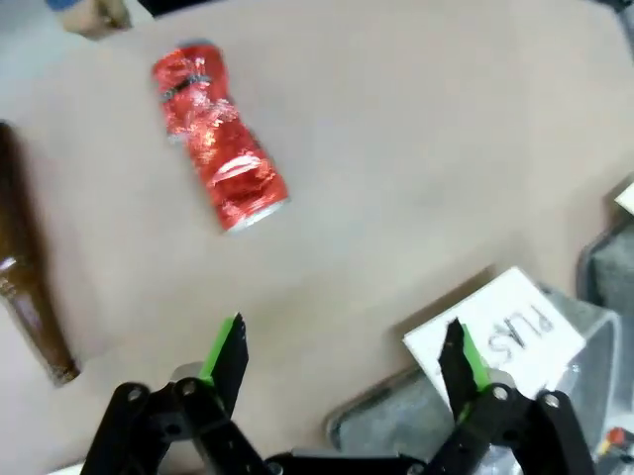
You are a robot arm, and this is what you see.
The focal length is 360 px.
Question: Tell me the distance from the viewpoint to the spot at pixel (299, 167). Give it in cm. Number only.
Answer: 26.7

Question: Which one is farther, camera-wise: the red can seen at (219, 139) or the spot at pixel (184, 154)?
Answer: spot at pixel (184, 154)

Question: Give the depth of the brown bottle seen at (25, 287) relative to the camera. Give it in cm. Number only.
Answer: 18.3

Question: Quick one: depth of the spot at pixel (317, 327), in cm? Number only.
Answer: 27.8

Question: How much more remote from the camera is the spot at pixel (322, 402) than the spot at pixel (78, 249), in cm? Number only.
Answer: 5.7

Question: How long would a straight line from the red can seen at (219, 139) to the brown bottle seen at (25, 287) be, in cm? Number only.
Answer: 16.7

Question: whats closer to the camera the spot at pixel (317, 188) or the spot at pixel (534, 282)
Answer: spot at pixel (317, 188)

